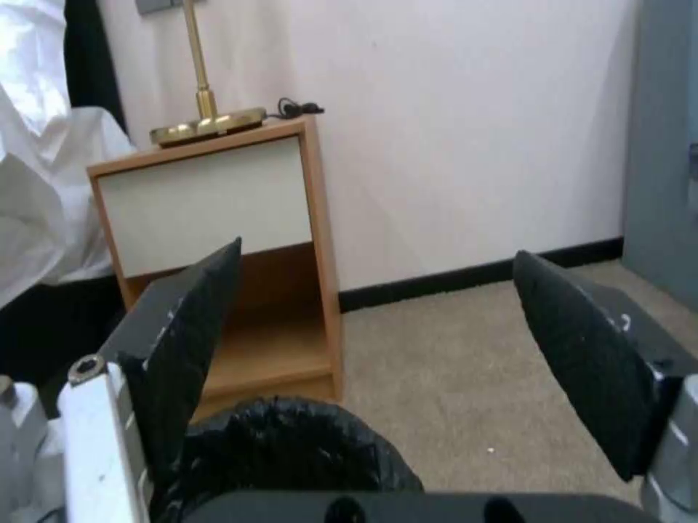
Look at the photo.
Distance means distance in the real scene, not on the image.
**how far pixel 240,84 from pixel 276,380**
~22.3in

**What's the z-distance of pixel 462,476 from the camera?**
~22.5in

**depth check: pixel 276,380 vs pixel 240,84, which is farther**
pixel 240,84

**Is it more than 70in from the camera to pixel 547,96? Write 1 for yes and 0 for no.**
0

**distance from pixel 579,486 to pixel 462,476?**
~6.7in

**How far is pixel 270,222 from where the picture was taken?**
~26.0in

